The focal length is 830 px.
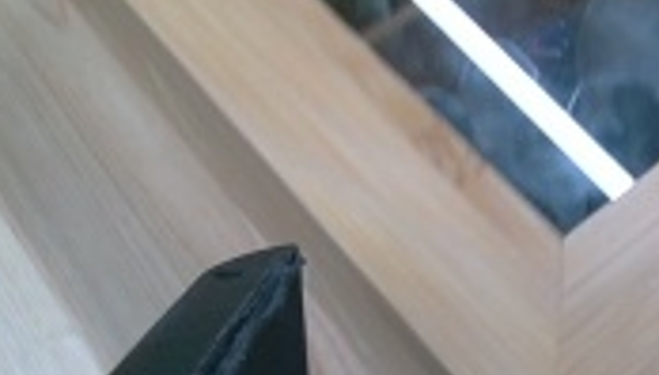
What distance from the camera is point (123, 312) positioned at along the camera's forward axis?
0.214m

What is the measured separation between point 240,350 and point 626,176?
0.088 metres

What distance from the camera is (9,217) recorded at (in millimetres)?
236

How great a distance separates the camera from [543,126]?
0.494 feet

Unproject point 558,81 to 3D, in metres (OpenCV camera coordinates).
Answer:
(0.044, -0.021, 0.155)

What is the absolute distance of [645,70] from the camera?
0.492ft

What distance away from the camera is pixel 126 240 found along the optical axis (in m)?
0.225

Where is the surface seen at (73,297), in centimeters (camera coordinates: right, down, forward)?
(-6.2, 2.8, 21.9)

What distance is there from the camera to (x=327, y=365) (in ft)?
0.638

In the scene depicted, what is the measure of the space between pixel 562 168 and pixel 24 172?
0.156 m

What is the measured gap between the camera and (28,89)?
0.258m

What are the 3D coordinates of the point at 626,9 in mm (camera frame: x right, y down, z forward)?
(53, -32, 142)

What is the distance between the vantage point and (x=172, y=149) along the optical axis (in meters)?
0.237

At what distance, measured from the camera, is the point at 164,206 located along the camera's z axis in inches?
8.97
